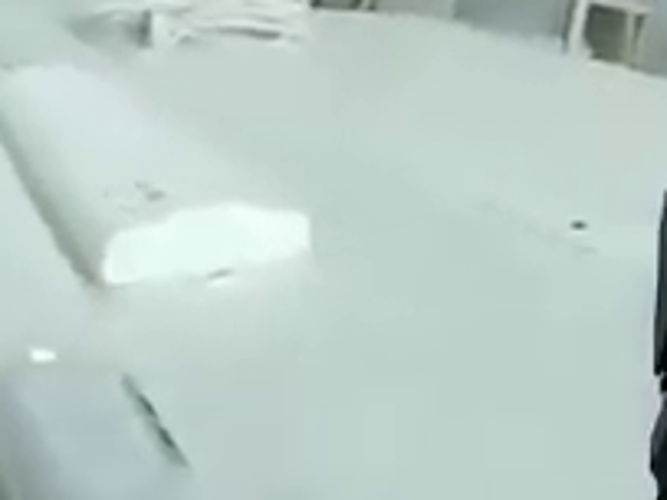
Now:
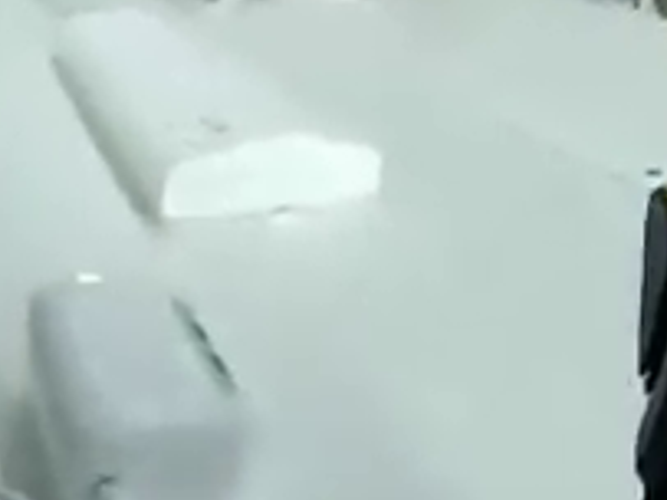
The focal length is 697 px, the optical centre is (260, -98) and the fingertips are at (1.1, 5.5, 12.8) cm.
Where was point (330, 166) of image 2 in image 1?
[263, 234]
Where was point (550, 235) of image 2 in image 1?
[479, 293]
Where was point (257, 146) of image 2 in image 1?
[193, 214]
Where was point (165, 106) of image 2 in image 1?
[102, 171]
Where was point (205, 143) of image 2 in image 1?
[141, 210]
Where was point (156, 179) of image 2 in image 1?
[95, 244]
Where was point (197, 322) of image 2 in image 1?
[145, 397]
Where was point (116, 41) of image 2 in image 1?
[52, 97]
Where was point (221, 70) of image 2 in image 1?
[156, 128]
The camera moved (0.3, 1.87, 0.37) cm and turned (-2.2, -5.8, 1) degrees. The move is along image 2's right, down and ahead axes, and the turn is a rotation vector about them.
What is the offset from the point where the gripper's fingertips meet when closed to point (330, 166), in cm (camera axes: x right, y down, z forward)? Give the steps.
Match in image 1: (263, 234)
Lens distortion: too large to triangulate
Estimated depth ≈ 25.6 cm
Right of the camera ≈ 2.7 cm
Down from the camera ≈ 10.2 cm
From the fingertips = (right, down, depth) - fingertips = (2.7, 10.2, 25.6) - (1.1, 5.5, 12.8) = (1.6, 4.7, 12.8) cm
Between the fingers? no
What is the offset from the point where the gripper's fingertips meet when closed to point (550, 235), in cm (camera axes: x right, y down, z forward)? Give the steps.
Match in image 1: (479, 293)
Lens distortion: too large to triangulate
Estimated depth ≈ 25.3 cm
Right of the camera ≈ 12.3 cm
Down from the camera ≈ 14.1 cm
From the fingertips = (right, down, depth) - fingertips = (12.3, 14.1, 25.3) - (1.1, 5.5, 12.8) = (11.2, 8.6, 12.5) cm
Between the fingers? no
